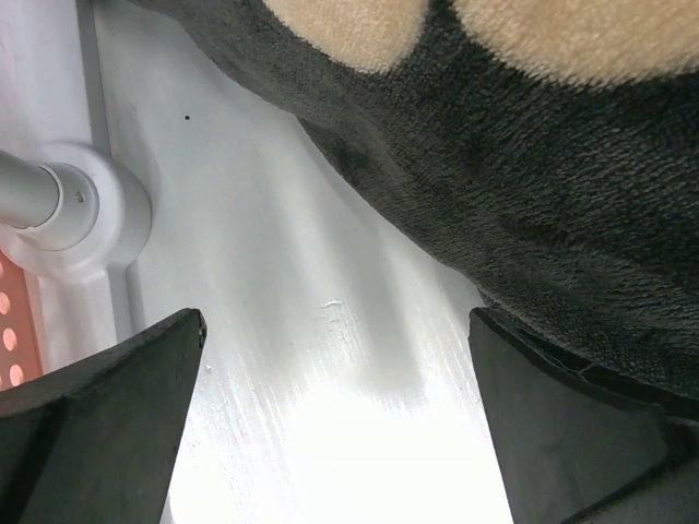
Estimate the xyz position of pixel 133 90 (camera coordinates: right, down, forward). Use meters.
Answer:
(-0.105, -0.083, 0.226)

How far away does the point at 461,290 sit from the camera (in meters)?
0.234

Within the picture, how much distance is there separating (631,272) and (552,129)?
0.137 ft

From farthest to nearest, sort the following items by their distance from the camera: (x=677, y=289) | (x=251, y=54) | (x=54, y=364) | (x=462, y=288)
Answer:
(x=462, y=288) → (x=54, y=364) → (x=251, y=54) → (x=677, y=289)

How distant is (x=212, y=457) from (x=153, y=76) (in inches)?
7.21

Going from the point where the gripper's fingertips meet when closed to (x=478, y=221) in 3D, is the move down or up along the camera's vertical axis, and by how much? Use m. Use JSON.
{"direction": "up", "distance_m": 0.029}

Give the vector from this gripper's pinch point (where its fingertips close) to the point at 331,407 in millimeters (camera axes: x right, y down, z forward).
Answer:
(-3, 51, 70)

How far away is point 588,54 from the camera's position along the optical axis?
0.074 metres

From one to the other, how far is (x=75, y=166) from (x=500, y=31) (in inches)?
6.99

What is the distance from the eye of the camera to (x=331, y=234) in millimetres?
229

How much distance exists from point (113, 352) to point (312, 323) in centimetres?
12.6

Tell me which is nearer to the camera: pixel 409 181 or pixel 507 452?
pixel 507 452

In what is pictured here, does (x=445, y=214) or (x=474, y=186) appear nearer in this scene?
(x=474, y=186)

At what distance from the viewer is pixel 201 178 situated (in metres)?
0.224

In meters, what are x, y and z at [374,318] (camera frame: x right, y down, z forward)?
(0.012, 0.027, 0.227)

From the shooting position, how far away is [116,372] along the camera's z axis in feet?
0.300

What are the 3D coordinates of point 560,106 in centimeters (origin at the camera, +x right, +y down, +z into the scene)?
(3.7, -2.8, 8.4)

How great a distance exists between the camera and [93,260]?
0.190 m

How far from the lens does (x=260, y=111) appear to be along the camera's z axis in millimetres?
231

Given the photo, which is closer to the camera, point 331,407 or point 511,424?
point 511,424

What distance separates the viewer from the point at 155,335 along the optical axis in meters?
0.113

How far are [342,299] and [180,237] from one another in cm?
8.2

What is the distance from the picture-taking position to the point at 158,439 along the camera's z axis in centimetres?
11.2

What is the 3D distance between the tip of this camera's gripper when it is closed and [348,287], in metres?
0.078

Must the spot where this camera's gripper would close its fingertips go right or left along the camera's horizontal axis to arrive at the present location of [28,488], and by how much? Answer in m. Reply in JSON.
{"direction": "left", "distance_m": 0.041}

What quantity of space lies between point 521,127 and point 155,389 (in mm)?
99

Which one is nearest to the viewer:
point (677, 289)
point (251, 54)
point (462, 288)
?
point (677, 289)
